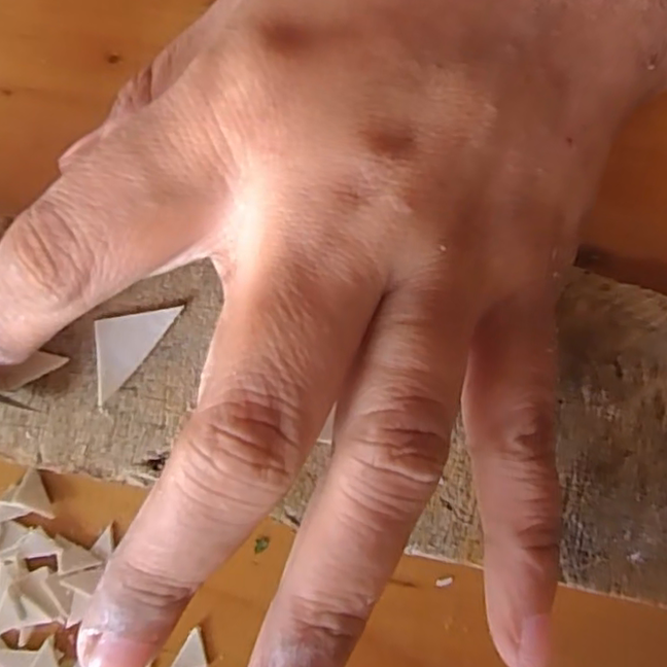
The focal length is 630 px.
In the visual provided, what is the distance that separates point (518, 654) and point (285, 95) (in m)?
0.094

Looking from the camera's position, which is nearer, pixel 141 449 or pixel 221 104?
pixel 221 104

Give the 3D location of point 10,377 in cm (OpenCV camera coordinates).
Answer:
(-6.6, 0.9, 13.1)

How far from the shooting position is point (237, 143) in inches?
3.77

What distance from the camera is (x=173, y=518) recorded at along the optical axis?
3.70 inches

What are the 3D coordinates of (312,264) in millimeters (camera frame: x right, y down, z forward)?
(-3, -11, 96)

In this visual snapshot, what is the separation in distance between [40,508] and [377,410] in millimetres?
88

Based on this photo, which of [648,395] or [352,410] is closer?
[352,410]

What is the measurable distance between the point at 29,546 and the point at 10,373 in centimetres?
3.8

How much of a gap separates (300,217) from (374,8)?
0.034 m

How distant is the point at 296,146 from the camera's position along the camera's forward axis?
95 millimetres

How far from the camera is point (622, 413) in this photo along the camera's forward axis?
0.125m

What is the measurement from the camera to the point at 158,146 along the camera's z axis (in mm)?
97

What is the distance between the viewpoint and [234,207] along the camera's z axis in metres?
0.102

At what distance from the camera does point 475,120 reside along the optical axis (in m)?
0.100

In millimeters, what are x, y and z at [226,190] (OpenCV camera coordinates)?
(-17, -22, 100)

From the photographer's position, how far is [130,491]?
14.1 cm

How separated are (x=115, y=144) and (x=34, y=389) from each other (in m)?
0.060

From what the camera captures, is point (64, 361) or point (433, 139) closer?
point (433, 139)

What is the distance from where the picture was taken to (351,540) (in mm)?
91

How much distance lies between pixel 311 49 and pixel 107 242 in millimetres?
43
